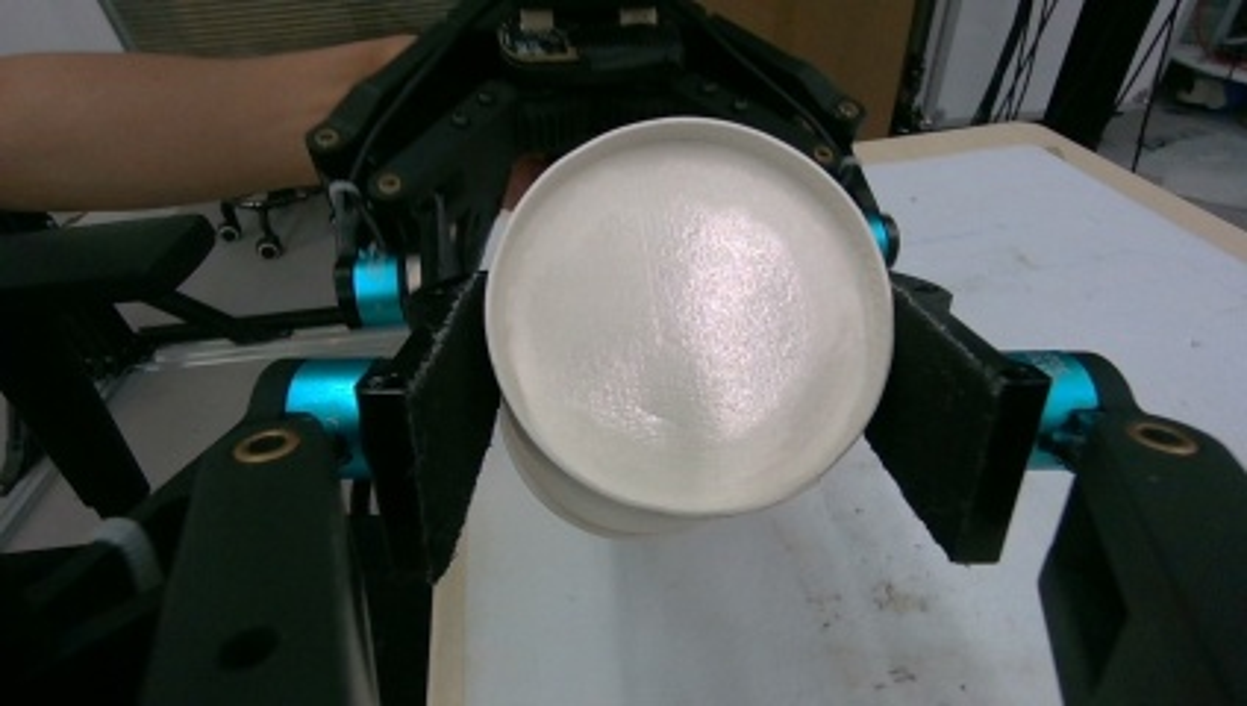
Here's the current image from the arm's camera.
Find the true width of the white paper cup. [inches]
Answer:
2.3
